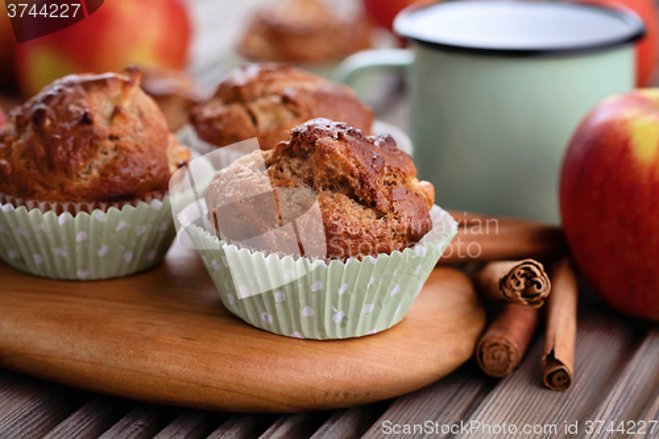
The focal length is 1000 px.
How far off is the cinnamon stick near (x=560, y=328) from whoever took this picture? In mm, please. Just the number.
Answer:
285
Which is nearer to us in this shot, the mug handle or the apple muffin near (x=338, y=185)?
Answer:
apple muffin
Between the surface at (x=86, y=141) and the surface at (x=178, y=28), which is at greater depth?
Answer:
surface at (x=178, y=28)
